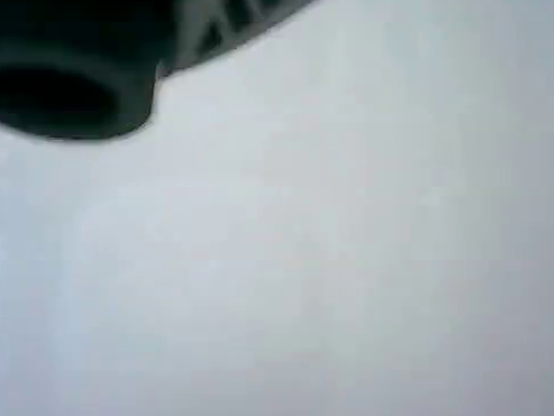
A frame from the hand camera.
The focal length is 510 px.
* **the spot at pixel 205,355 depth value:** 251 mm.
* **straight-line distance the spot at pixel 205,355 to the spot at pixel 82,249:** 77 mm.
* **measured depth of the spot at pixel 82,249:** 250 mm.
* **distance between the spot at pixel 134,213 and the spot at pixel 72,196:** 29 mm.
* **the spot at pixel 142,226 depth (from camera):** 244 mm.
* **the spot at pixel 72,196 range from camera:** 246 mm.
* **range to the spot at pixel 134,213:** 244 mm.
